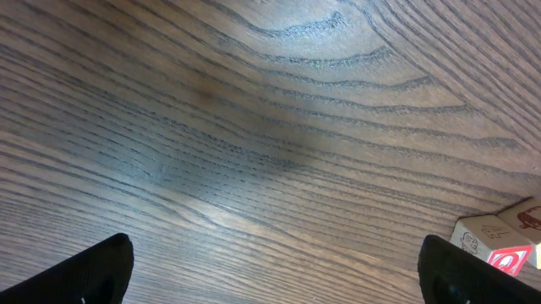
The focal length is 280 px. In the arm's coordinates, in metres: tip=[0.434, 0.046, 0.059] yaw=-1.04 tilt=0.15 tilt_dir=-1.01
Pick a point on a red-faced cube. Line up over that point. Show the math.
Red-faced cube: at (483, 236)
Spot straight below the gripper: (252, 161)
Error right in the image ~ 0.153 m
Error up in the image ~ -0.057 m
Image right, in the arm's axes = (cos(yaw), sin(yaw)) = (cos(-1.04), sin(-1.04)) = (0.506, -0.862)
Image up, in the arm's axes = (-sin(yaw), cos(yaw)) = (0.862, 0.506)
Move = error right * image right + error up * image up = 0.153 * (0.506, -0.862) + (-0.057) * (0.862, 0.506) = (0.028, -0.161) m
Goal = tip + move = (0.434, 0.046) + (0.028, -0.161) = (0.462, -0.115) m
Distance to move = sqrt(0.028**2 + (-0.161)**2) = 0.163 m
Already lined up (within 0.02 m)? 0.163 >= 0.02, so no
